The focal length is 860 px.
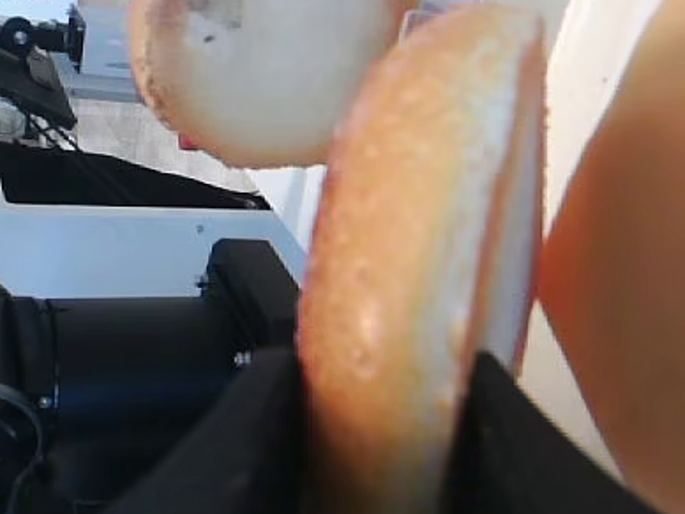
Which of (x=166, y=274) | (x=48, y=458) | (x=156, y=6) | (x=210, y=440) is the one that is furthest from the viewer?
(x=166, y=274)

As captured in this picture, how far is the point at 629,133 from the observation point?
15.2 cm

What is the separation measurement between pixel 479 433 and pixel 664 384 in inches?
2.45

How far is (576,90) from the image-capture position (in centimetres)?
23.2

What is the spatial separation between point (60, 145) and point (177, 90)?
36.31 inches

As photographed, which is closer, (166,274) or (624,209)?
(624,209)

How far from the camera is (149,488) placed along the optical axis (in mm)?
84

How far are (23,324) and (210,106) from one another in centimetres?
18.2

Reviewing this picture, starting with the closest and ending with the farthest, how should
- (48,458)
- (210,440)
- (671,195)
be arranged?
(210,440) → (671,195) → (48,458)

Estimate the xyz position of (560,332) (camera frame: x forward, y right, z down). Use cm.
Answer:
(16.9, 4.3, 1.5)

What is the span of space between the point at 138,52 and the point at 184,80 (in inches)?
0.60

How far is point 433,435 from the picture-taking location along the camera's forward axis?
0.102 m

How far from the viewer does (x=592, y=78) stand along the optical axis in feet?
0.743

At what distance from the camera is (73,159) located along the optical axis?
1.128m

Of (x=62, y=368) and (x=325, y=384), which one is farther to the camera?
(x=62, y=368)

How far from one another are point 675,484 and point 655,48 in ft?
0.240

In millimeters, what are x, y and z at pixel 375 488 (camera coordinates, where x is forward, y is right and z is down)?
(106, 4, 28)

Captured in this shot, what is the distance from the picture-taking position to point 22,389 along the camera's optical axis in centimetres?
36.8

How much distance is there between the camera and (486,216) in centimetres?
10.1

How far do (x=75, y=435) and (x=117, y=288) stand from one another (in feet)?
1.763

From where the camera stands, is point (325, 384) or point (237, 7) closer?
point (325, 384)

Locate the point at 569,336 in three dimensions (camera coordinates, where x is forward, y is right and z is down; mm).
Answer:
(167, 44, 15)

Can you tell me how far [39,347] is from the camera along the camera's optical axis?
38.3 cm
